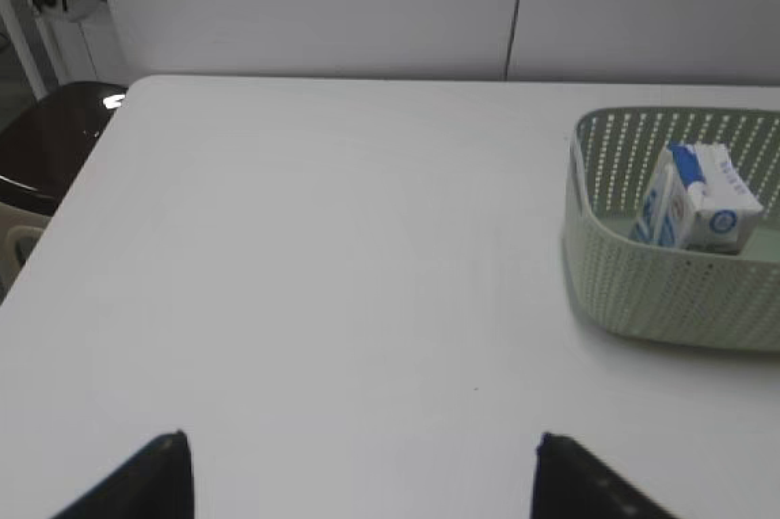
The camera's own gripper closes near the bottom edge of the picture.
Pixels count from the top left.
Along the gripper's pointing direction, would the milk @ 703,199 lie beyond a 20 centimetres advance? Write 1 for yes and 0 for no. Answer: 1
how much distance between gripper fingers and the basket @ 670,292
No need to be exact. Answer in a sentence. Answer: Distance is 31 centimetres.
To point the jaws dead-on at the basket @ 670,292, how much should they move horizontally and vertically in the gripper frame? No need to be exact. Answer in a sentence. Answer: Shift 17 centimetres to the right and 5 centimetres down.
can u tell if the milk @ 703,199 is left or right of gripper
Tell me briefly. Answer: right
